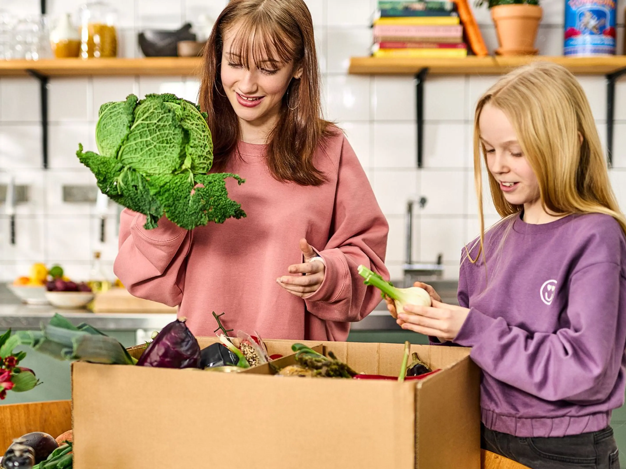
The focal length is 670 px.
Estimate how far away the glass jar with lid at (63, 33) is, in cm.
243.2
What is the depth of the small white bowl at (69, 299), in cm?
228.5
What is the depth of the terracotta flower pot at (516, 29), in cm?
242.4
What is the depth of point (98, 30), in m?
2.47
